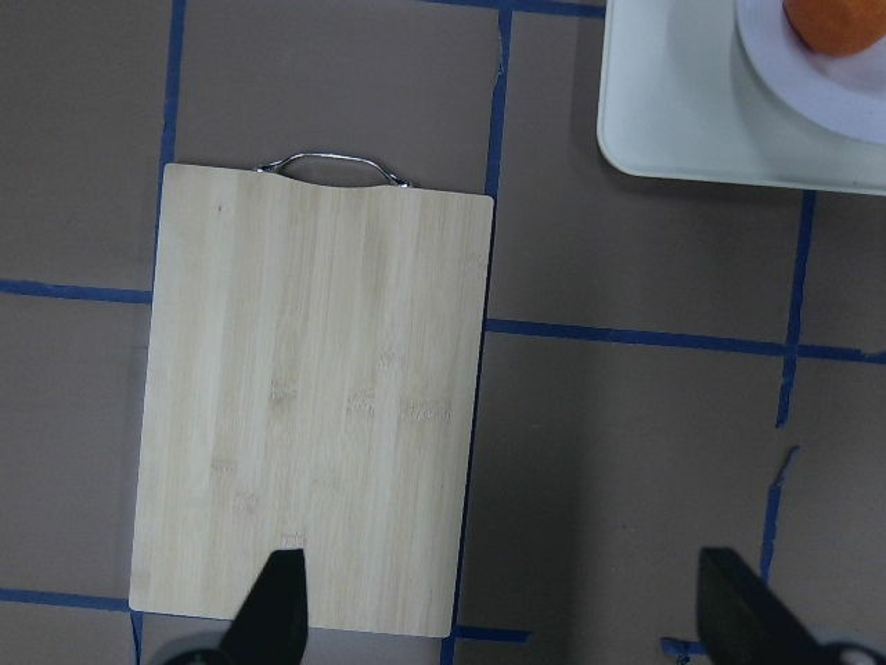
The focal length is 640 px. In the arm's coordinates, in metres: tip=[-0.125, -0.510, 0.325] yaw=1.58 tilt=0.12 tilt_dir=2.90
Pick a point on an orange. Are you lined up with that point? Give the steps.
Orange: pixel (832, 27)
Where the gripper would land: (455, 412)
Offset right in the picture ≈ 0.256 m
Offset up in the picture ≈ 0.260 m
Picture right, in the arm's axes = (cos(yaw), sin(yaw)) = (cos(1.58), sin(1.58)) = (-0.009, 1.000)
Picture up, in the arm's axes = (-sin(yaw), cos(yaw)) = (-1.000, -0.009)
Move = offset right × picture right + offset up × picture up = 0.256 × (-0.009, 1.000) + 0.260 × (-1.000, -0.009) = (-0.262, 0.254) m
New position = tip + move = (-0.125, -0.510) + (-0.262, 0.254) = (-0.387, -0.256) m
Length of the move = √((-0.262)² + 0.254²) = 0.365 m
Lined up (within 0.02 m)? 0.365 ≥ 0.02, so no
